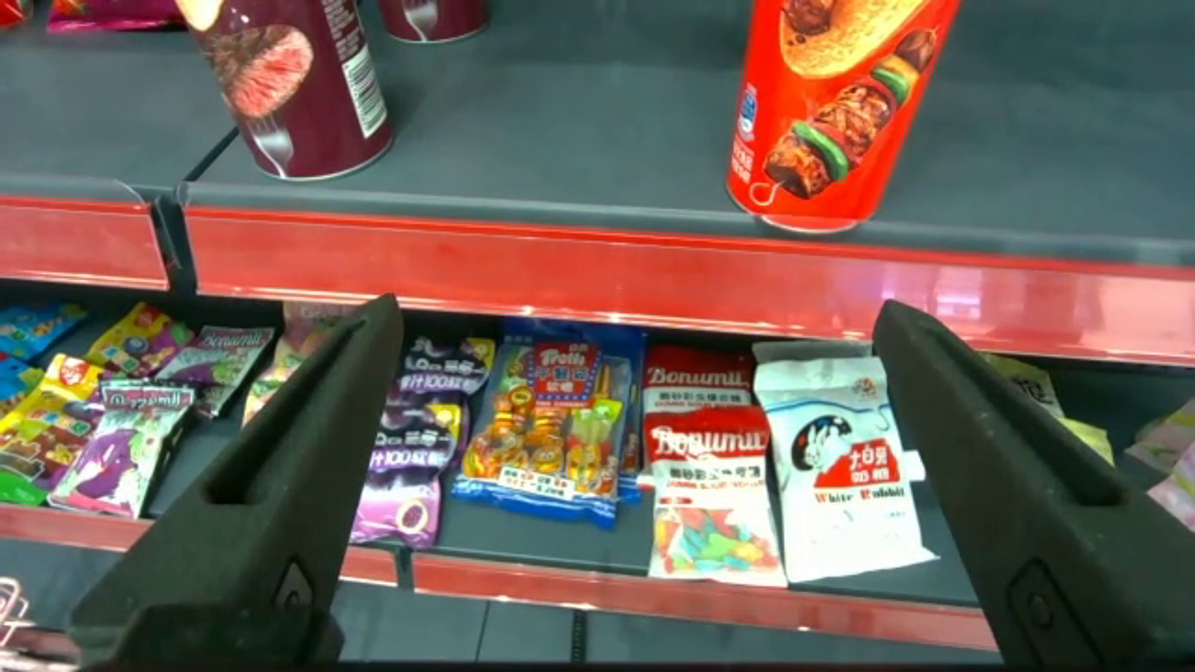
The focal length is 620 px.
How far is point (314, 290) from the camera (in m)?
0.278
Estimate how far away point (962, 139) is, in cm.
29.5
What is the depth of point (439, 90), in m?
0.332
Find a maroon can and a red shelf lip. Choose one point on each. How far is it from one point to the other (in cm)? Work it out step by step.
Maroon can: pixel (284, 47), depth ≈ 23.9 cm
Red shelf lip: pixel (736, 605), depth ≈ 57.1 cm
Offset in the image plane ≈ 43.5 cm
Depth offset = 57.1 − 23.9 = 33.2 cm
Distance = √(offset in the image plane² + depth offset²) = √(43.5² + 33.2²) = 54.7 cm
